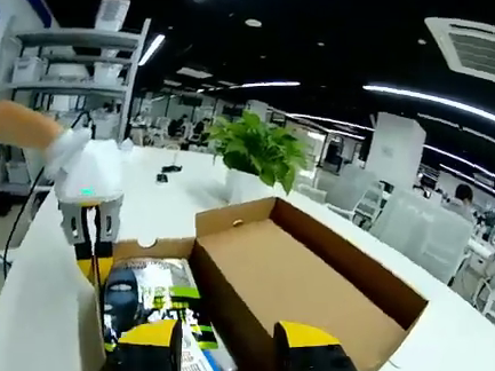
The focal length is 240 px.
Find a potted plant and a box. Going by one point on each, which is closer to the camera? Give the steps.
Potted plant: pixel (262, 155), depth ≈ 74.0 cm
Box: pixel (266, 263), depth ≈ 31.9 cm
Depths: 31.9 < 74.0
Answer: box
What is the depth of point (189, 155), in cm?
167.8
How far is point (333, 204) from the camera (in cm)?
182.0
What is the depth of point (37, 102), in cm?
261.9
